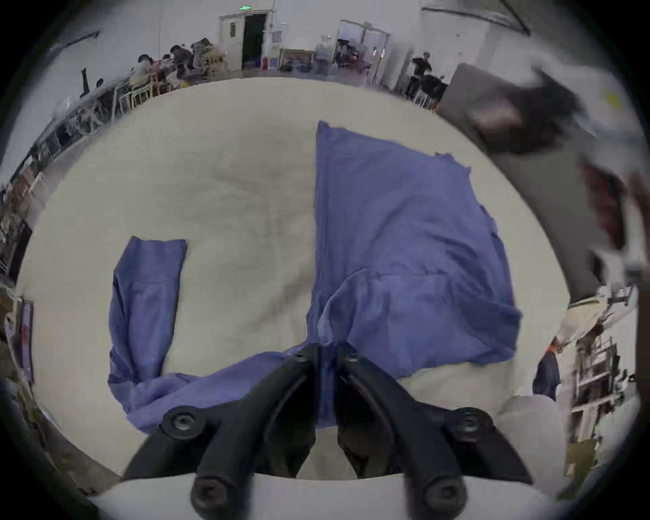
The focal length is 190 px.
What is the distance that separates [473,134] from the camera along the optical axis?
779mm

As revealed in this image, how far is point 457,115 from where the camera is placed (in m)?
0.838
